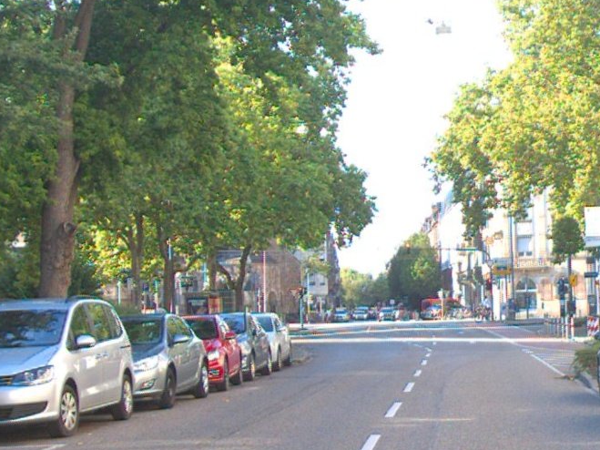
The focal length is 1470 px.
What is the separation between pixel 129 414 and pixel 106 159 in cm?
1738

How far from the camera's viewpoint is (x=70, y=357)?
1883 centimetres

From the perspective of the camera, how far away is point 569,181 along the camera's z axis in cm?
6272

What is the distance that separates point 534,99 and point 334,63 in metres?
30.8

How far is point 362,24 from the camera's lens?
3479 cm

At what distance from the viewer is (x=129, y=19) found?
1453 inches

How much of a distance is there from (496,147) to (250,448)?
163 feet

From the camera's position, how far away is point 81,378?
18.8 meters

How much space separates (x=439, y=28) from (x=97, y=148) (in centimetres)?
1040

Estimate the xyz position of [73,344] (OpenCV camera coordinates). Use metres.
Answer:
(-2.88, 1.47, 19.35)

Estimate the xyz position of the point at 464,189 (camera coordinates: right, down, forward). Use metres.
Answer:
(8.84, -1.87, 79.02)

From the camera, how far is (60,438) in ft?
60.5

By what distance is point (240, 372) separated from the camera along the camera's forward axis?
3084 cm

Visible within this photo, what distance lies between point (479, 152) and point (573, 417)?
53.4m

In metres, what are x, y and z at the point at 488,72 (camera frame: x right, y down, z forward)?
(9.75, -7.58, 76.14)

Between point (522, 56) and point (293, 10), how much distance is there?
3121 centimetres

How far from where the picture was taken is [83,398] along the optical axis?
62.7ft

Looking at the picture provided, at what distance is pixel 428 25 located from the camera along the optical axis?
40785mm
